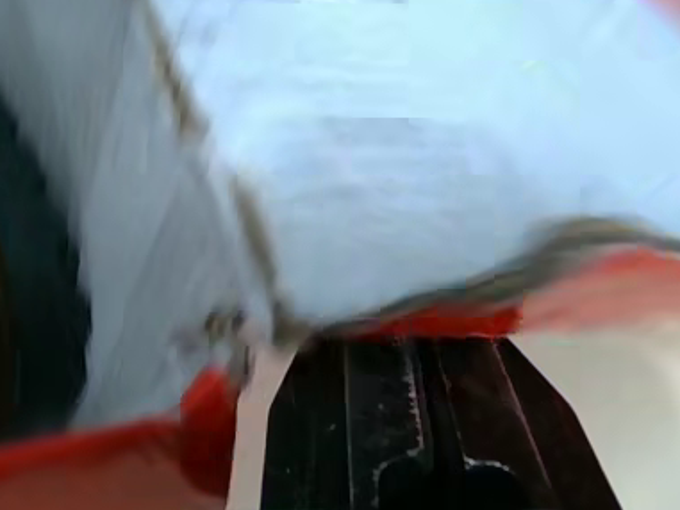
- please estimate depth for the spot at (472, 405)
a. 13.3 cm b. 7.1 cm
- b
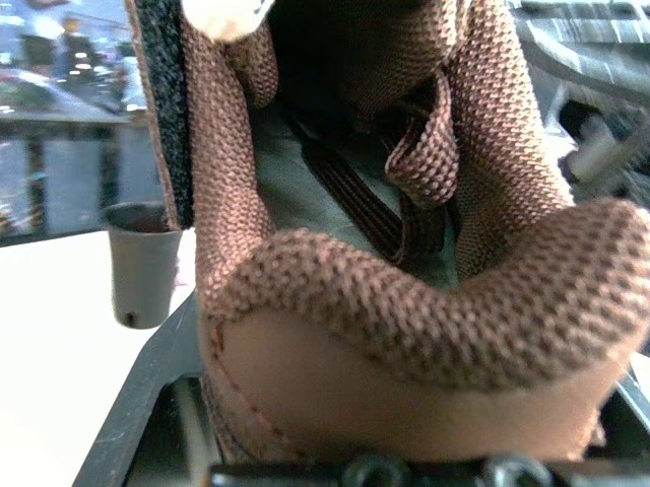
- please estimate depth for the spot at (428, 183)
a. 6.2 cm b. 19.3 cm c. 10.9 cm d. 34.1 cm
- a
